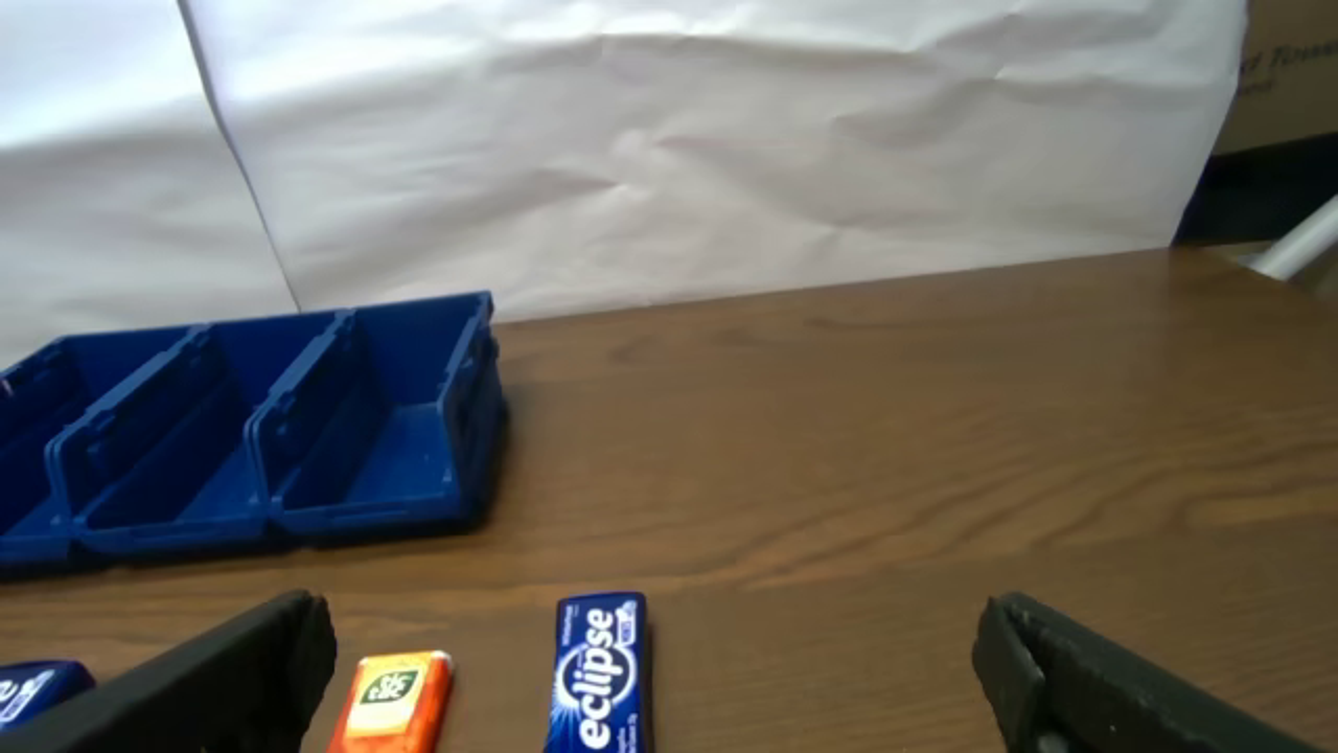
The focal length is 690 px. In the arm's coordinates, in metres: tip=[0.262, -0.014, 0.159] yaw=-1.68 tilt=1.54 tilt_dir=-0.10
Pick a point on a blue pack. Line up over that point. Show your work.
Blue pack: pixel (596, 670)
Going straight down, the gripper lands: below the picture
Error right in the picture ≈ -0.043 m
Error up in the picture ≈ 0.102 m
Picture right, in the arm's axes = (cos(yaw), sin(yaw)) = (cos(-1.68), sin(-1.68)) = (-0.109, -0.994)
Picture up, in the arm's axes = (-sin(yaw), cos(yaw)) = (0.994, -0.109)
Move = error right * picture right + error up * picture up = -0.043 * (-0.109, -0.994) + 0.102 * (0.994, -0.109) = (0.106, 0.032) m
New position = tip + move = (0.262, -0.014) + (0.106, 0.032) = (0.368, 0.018) m
Length of the move = sqrt(0.106^2 + 0.032^2) = 0.111 m
Already lined up (within 0.02 m)? 0.111 >= 0.02, so no
